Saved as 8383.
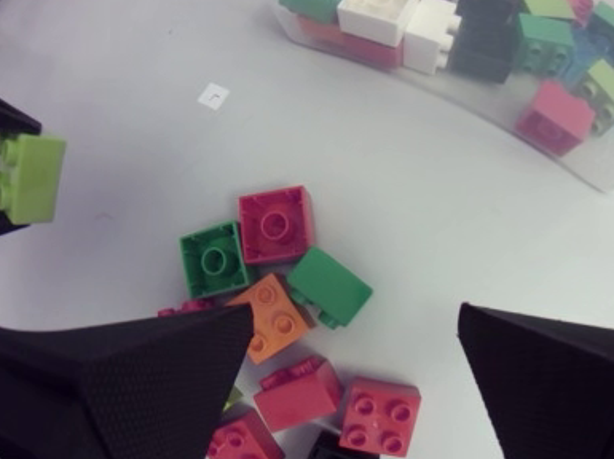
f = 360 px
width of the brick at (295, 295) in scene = 2 centimetres.
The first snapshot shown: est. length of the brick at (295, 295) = 3 centimetres.
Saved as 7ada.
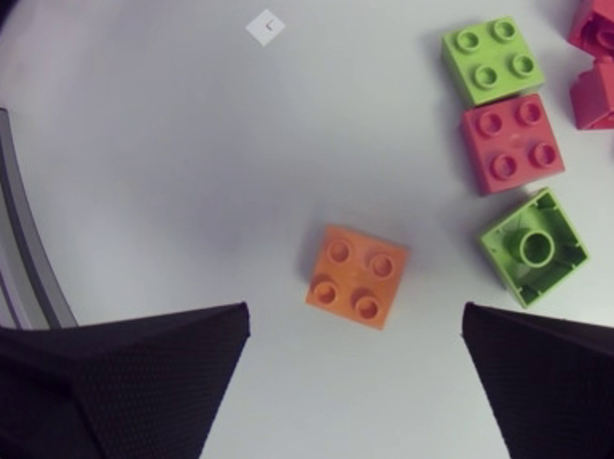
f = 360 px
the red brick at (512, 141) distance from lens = 12 centimetres.
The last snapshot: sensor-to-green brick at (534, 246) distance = 12 centimetres.
